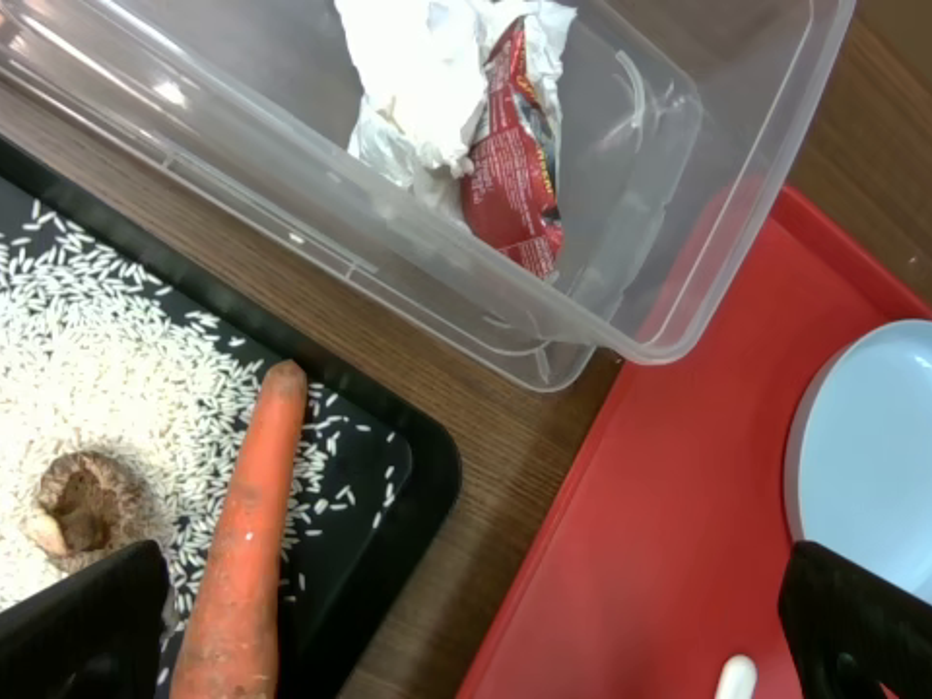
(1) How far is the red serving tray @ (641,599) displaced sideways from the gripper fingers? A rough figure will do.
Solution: right: 8 centimeters
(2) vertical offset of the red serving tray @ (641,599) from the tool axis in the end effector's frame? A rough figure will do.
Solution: down: 18 centimeters
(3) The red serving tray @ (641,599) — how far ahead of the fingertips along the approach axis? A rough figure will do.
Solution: 16 centimeters
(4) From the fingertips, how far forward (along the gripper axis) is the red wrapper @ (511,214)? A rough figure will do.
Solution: 18 centimeters
